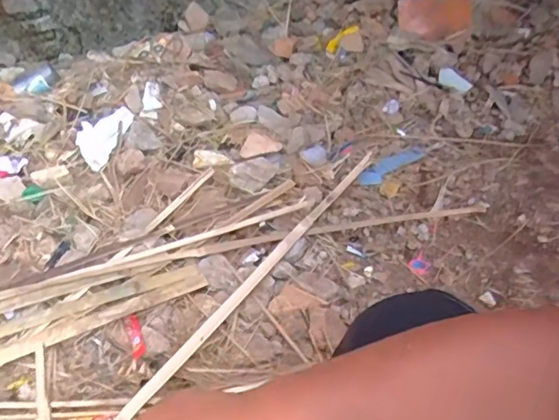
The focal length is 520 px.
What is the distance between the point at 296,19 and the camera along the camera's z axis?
1553 mm

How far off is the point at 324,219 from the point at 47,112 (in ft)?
2.370

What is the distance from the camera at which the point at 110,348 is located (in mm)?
879

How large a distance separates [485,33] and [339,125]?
545 millimetres

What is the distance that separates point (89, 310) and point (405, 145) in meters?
0.739

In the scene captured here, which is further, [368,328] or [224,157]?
[224,157]

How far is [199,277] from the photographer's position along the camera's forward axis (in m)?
0.923

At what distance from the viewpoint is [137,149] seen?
1.134 metres

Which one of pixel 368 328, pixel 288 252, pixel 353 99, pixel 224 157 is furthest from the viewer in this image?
pixel 353 99

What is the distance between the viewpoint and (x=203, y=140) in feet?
3.871

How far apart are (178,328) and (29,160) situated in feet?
1.810

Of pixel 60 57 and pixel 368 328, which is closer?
pixel 368 328

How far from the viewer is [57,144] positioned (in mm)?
1192

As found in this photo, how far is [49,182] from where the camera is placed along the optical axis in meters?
1.066

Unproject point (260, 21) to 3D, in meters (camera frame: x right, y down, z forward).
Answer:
(-0.055, -0.539, 1.481)

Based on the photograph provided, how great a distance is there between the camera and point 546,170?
111.1cm

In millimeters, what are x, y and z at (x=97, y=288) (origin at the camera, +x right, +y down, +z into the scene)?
(-319, 137, 925)

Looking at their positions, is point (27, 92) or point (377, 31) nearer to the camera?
point (27, 92)

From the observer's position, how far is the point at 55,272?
3.024 ft

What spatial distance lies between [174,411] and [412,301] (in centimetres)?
23.2

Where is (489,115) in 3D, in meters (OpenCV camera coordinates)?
(0.515, -0.232, 1.260)

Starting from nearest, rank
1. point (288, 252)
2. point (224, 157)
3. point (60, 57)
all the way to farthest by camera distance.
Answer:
point (288, 252)
point (224, 157)
point (60, 57)

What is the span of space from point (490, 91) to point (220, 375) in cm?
95.5
